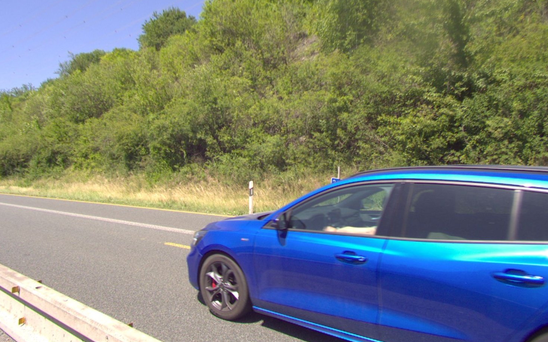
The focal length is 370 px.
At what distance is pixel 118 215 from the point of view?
1193 centimetres

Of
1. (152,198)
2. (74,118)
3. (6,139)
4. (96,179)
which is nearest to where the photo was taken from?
(152,198)

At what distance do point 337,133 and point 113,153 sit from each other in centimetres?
1437

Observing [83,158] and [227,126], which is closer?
[227,126]

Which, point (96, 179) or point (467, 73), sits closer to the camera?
point (467, 73)

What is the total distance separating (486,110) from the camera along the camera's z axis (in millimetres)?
10957

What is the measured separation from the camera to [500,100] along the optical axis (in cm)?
1095

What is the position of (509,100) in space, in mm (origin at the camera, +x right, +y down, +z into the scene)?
(6299, -1858, 10661)

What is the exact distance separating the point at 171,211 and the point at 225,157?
494 cm

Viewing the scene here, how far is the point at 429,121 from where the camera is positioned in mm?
11513

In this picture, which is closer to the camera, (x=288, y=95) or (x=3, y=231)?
(x=3, y=231)

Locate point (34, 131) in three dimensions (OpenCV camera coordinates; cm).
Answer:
(-2156, -343, 3177)

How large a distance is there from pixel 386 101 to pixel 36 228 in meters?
11.3

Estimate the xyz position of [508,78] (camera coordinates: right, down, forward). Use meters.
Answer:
(6.15, -2.39, 10.45)

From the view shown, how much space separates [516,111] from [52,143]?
28396 millimetres

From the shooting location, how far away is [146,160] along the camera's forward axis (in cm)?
1941

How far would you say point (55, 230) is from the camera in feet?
29.6

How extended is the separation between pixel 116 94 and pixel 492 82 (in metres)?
25.1

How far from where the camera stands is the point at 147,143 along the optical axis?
66.6 ft

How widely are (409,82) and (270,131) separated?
6.39 m

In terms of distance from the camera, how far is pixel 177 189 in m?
17.3

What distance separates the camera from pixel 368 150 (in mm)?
13203

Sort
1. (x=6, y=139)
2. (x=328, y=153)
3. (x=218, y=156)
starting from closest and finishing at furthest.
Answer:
(x=328, y=153) → (x=218, y=156) → (x=6, y=139)
